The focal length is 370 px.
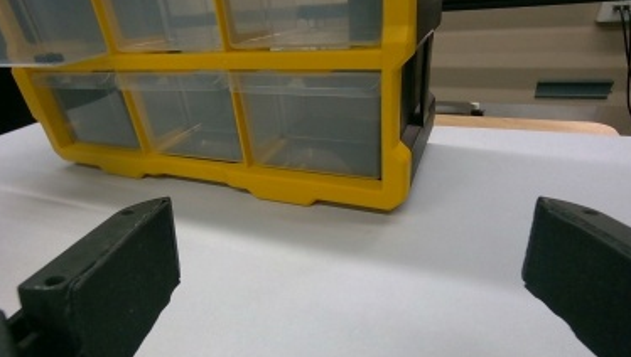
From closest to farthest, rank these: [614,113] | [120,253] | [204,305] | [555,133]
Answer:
[120,253] < [204,305] < [555,133] < [614,113]

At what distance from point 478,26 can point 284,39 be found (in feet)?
4.115

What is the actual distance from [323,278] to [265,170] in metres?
0.117

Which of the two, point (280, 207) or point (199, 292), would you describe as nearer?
point (199, 292)

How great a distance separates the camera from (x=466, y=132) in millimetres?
403

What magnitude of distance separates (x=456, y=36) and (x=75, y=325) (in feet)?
4.837

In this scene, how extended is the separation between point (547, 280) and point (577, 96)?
1484 mm

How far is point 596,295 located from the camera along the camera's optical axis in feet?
0.243

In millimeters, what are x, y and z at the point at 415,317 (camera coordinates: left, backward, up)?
(-53, -190, -73)

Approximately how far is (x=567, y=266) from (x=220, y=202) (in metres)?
0.272

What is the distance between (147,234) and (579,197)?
12.06 inches

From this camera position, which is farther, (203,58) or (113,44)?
(113,44)

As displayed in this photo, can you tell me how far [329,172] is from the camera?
289 mm

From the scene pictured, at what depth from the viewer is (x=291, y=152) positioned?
297 mm

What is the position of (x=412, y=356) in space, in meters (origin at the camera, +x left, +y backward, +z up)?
(-0.046, -0.171, -0.084)

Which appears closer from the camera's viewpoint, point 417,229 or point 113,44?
point 417,229

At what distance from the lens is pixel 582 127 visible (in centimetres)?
45.2

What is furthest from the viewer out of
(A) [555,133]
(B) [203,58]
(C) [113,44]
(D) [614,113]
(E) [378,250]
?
(D) [614,113]

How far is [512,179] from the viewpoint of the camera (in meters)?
0.306

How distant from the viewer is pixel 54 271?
0.062 metres

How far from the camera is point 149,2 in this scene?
0.287 meters

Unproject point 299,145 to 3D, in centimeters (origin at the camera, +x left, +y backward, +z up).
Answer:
(1.3, -29.2, 2.6)

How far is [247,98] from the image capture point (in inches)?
11.29
